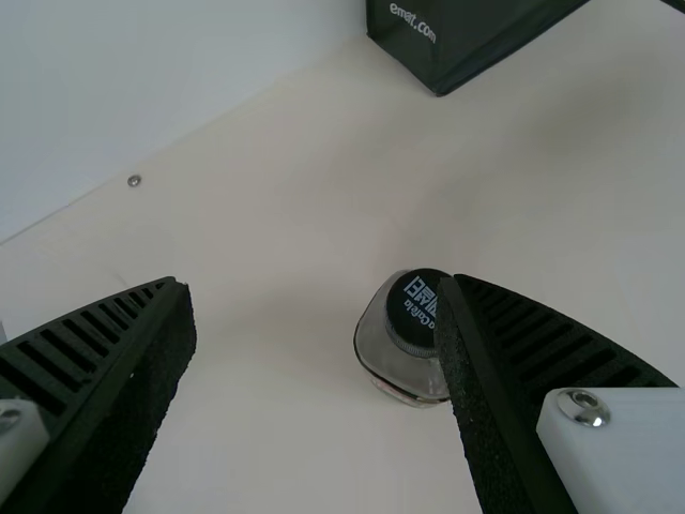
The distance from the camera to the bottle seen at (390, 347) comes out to eight inches.
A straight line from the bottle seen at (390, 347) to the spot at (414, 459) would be six inches long.
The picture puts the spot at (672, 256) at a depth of fourteen inches.
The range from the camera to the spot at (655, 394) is three inches.
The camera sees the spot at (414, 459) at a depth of twelve inches.
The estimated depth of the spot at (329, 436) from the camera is thirteen inches.
